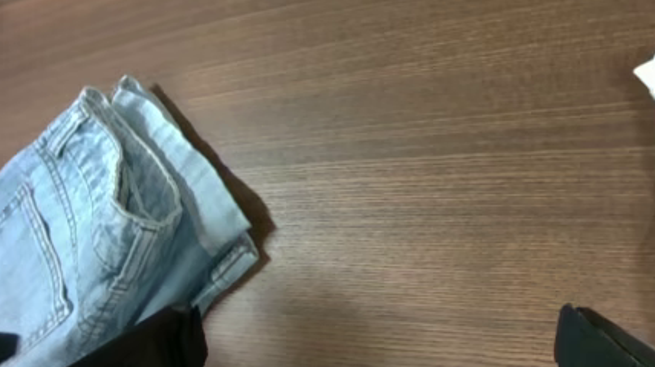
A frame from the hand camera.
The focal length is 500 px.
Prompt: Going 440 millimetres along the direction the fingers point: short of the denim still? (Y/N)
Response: N

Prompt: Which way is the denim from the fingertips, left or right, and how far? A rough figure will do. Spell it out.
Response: left one hundred ninety-eight millimetres

